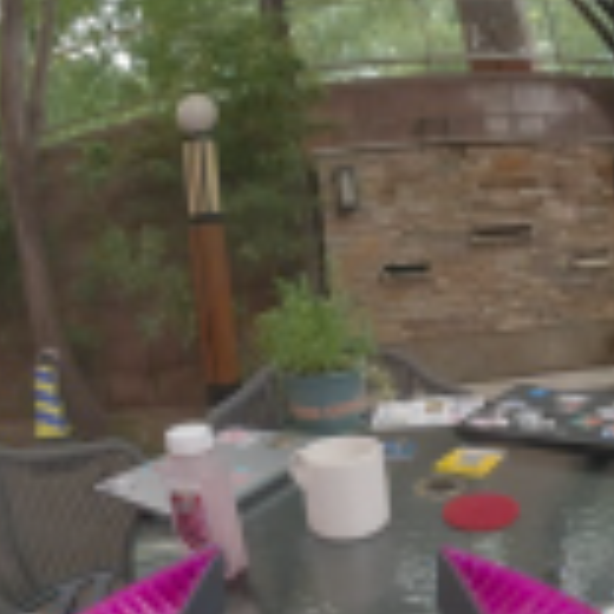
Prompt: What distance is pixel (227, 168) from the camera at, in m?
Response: 3.100 meters or so.

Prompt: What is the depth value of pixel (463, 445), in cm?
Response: The camera is 75.3 centimeters from pixel (463, 445).

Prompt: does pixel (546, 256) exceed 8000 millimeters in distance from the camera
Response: Nope.

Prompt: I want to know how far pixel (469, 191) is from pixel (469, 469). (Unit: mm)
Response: Close to 3062 millimeters.

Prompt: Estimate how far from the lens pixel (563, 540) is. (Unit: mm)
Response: It's roughly 441 millimeters from the lens.

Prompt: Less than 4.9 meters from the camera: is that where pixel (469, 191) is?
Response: Yep.

